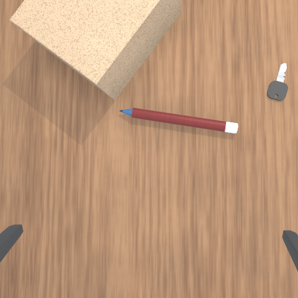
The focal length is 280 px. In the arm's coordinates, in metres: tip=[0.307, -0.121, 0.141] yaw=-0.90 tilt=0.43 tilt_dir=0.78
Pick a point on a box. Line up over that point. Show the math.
Box: at (98, 35)
Where the gripper would land: (181, 187)
Gap right in the picture ≈ -0.080 m
Gap up in the picture ≈ 0.152 m
Picture right, in the arm's axes = (cos(yaw), sin(yaw)) = (cos(-0.90), sin(-0.90)) = (0.622, -0.783)
Picture up, in the arm's axes = (-sin(yaw), cos(yaw)) = (0.783, 0.622)
Move = gap right * picture right + gap up * picture up = -0.080 * (0.622, -0.783) + 0.152 * (0.783, 0.622) = (0.069, 0.157) m
Target = tip + move = (0.307, -0.121) + (0.069, 0.157) = (0.376, 0.036) m
Length of the move = sqrt(0.069^2 + 0.157^2) = 0.171 m
Lined up before moving (within 0.02 m)? 0.171 >= 0.02, so no
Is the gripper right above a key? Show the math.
Key: at (278, 86)
Where the gripper would land: (181, 187)
Gap right in the picture ≈ 0.109 m
Gap up in the picture ≈ 0.119 m
Picture right, in the arm's axes = (cos(yaw), sin(yaw)) = (cos(-0.90), sin(-0.90)) = (0.622, -0.783)
Picture up, in the arm's axes = (-sin(yaw), cos(yaw)) = (0.783, 0.622)
Move = gap right * picture right + gap up * picture up = 0.109 * (0.622, -0.783) + 0.119 * (0.783, 0.622) = (0.161, -0.011) m
Target = tip + move = (0.307, -0.121) + (0.161, -0.011) = (0.468, -0.132) m
Length of the move = sqrt(0.161^2 + (-0.011)^2) = 0.161 m
Lined up (within 0.02 m)? 0.161 >= 0.02, so no
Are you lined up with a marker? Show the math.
Marker: at (182, 120)
Where the gripper would land: (181, 187)
Gap right in the picture ≈ 0.000 m
Gap up in the picture ≈ 0.077 m
Picture right, in the arm's axes = (cos(yaw), sin(yaw)) = (cos(-0.90), sin(-0.90)) = (0.622, -0.783)
Picture up, in the arm's axes = (-sin(yaw), cos(yaw)) = (0.783, 0.622)
Move = gap right * picture right + gap up * picture up = 0.000 * (0.622, -0.783) + 0.077 * (0.783, 0.622) = (0.060, 0.048) m
Target = tip + move = (0.307, -0.121) + (0.060, 0.048) = (0.367, -0.073) m
Length of the move = sqrt(0.060^2 + 0.048^2) = 0.077 m
Lined up (within 0.02 m)? 0.077 >= 0.02, so no
